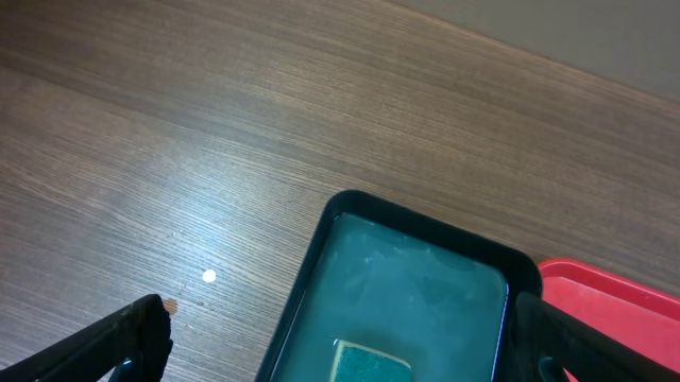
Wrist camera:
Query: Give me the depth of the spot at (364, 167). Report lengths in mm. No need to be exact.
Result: 345 millimeters
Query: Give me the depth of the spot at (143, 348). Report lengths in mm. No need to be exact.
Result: 84 millimeters
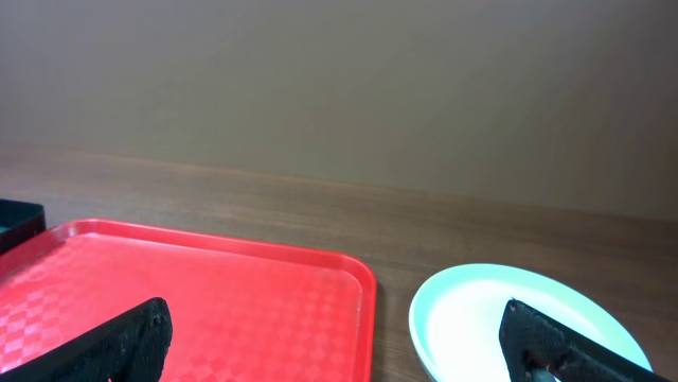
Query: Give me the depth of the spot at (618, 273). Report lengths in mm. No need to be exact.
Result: 440 millimeters
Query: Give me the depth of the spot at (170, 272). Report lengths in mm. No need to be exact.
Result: 383 millimeters
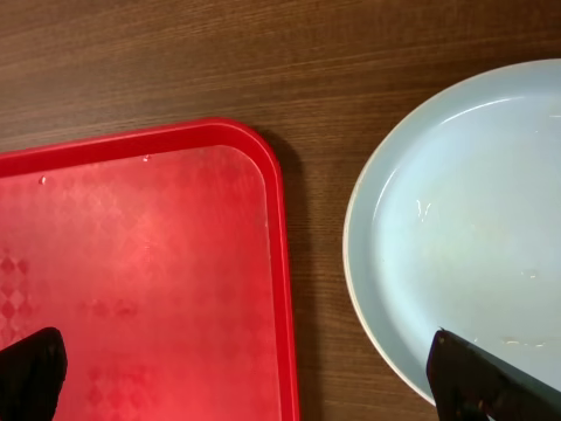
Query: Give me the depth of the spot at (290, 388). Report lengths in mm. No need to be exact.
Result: 227 millimeters
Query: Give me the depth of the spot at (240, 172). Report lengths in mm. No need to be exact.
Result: 254 millimeters
